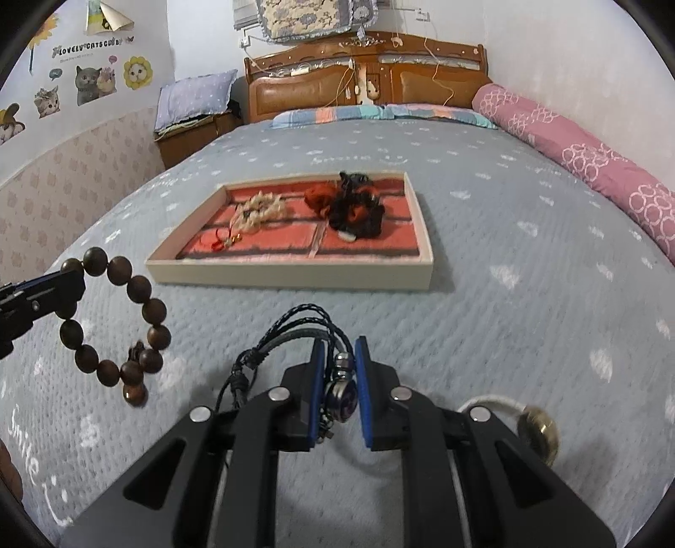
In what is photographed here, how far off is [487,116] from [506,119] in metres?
0.225

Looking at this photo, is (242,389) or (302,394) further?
(242,389)

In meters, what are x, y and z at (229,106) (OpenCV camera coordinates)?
(-0.805, -1.262, 1.504)

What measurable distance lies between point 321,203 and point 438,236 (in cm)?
15.3

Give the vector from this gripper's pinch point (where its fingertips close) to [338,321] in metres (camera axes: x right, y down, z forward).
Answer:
(-0.001, 0.002, 0.089)

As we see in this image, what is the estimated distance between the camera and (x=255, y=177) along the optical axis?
56.6 centimetres

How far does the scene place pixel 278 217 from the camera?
0.367 meters

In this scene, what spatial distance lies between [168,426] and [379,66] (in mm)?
2017

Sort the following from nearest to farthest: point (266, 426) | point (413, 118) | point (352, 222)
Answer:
point (266, 426)
point (352, 222)
point (413, 118)

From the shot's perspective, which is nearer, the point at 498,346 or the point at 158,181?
the point at 498,346

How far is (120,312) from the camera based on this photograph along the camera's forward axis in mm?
243

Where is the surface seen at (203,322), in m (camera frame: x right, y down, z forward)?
(-0.133, 0.045, 0.228)

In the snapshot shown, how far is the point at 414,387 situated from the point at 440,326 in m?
0.062

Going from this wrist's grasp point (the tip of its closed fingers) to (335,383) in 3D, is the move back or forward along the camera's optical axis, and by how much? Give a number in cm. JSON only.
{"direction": "back", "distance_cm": 3.2}

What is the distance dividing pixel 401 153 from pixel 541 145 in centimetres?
70.0

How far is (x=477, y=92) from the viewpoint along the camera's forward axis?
120.6 centimetres

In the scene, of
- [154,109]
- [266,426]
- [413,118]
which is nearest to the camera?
[266,426]

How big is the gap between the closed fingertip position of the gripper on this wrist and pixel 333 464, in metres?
0.080

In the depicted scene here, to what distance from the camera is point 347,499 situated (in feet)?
0.366

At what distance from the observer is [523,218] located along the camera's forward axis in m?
0.329

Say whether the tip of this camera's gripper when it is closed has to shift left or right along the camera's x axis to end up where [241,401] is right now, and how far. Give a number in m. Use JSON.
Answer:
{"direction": "left", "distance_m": 0.047}

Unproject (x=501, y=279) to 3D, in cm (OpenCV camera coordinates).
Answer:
(17.3, 0.3, 23.7)

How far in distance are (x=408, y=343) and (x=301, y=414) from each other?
142mm

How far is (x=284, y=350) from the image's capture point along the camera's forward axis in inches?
7.90

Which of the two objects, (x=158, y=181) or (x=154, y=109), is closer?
(x=158, y=181)

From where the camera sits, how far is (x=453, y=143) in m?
0.735

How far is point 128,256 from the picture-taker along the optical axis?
34.5 cm
